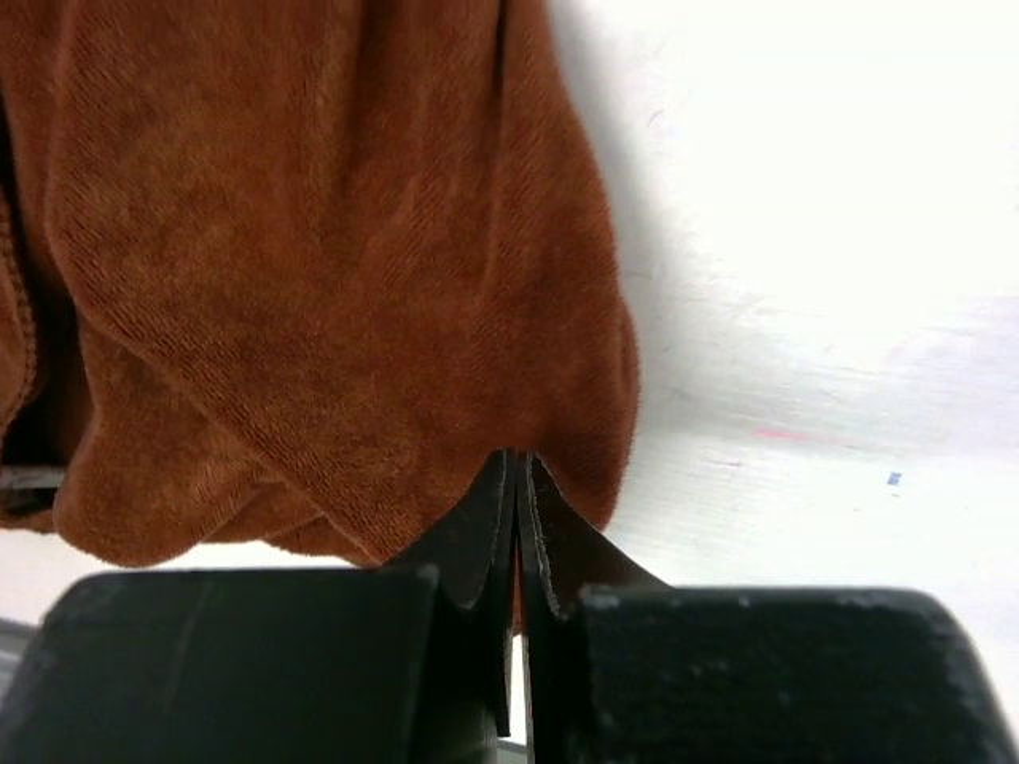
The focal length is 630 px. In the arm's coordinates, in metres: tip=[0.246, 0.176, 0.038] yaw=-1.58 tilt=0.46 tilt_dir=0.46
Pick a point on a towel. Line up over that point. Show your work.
Towel: pixel (319, 271)
Spot straight below the gripper: (525, 444)
Offset right in the image ~ -0.051 m
Offset up in the image ~ 0.042 m
Image right, in the arm's axes = (cos(yaw), sin(yaw)) = (cos(-1.58), sin(-1.58)) = (-0.009, -1.000)
Image up, in the arm's axes = (-sin(yaw), cos(yaw)) = (1.000, -0.009)
Move = offset right * image right + offset up * image up = -0.051 * (-0.009, -1.000) + 0.042 * (1.000, -0.009) = (0.042, 0.051) m
Target = tip + move = (0.246, 0.176) + (0.042, 0.051) = (0.288, 0.227) m
Length of the move = sqrt(0.042**2 + 0.051**2) = 0.066 m
Lined up before the move (within 0.02 m)? 0.066 >= 0.02, so no
